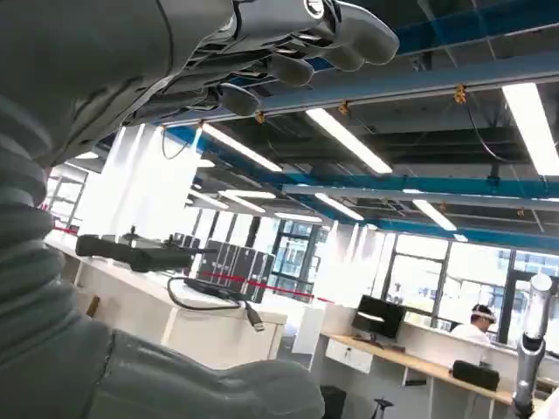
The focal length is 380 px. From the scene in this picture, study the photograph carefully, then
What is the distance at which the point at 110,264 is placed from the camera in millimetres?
701

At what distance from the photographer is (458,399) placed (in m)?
2.125

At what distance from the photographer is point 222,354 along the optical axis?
534 mm

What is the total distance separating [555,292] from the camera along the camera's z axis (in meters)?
1.546

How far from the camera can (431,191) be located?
4.131 m

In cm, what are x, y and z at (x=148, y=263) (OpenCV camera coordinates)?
(-22.4, 9.3, 67.0)

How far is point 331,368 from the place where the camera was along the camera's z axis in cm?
266.9

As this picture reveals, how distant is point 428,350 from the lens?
94.64 inches

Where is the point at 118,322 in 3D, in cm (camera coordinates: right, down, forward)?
(-39.5, 28.0, 96.3)

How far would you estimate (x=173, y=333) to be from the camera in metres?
0.483

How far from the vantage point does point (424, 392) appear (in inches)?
86.22
